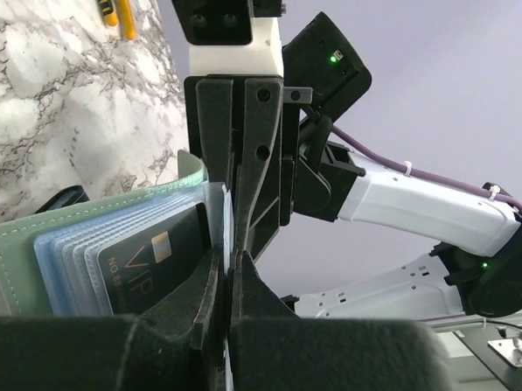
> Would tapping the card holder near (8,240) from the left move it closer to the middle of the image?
Yes.
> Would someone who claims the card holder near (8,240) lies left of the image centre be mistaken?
No.
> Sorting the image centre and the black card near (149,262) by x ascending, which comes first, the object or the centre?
The object.
